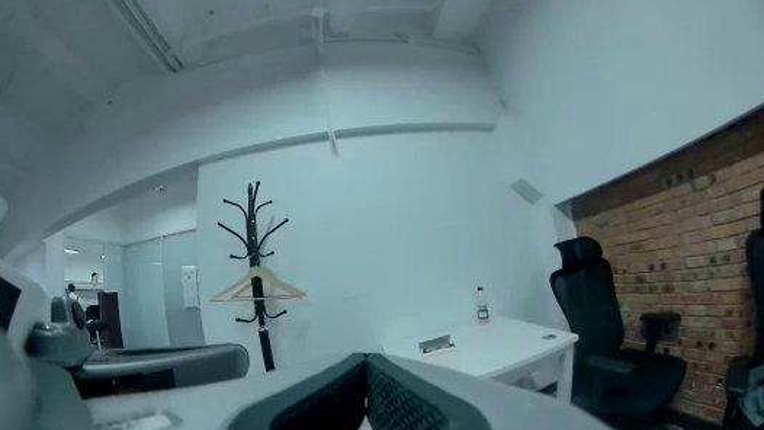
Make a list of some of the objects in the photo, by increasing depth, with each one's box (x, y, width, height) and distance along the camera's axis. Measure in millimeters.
1. white desk: [383, 317, 195, 85]; 798 mm
2. wooden clothes hanger: [211, 267, 95, 37]; 1049 mm
3. black coat rack: [218, 182, 71, 190]; 1069 mm

